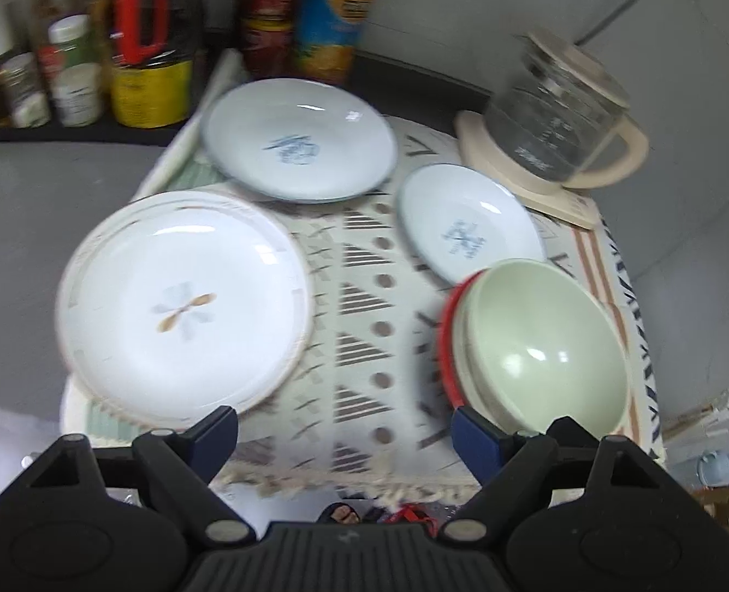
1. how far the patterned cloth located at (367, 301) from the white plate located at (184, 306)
About 15.1 cm
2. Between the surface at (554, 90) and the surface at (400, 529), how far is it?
About 44.1 cm
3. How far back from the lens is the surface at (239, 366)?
About 27.8 cm
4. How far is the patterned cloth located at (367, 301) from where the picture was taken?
About 34.5 cm
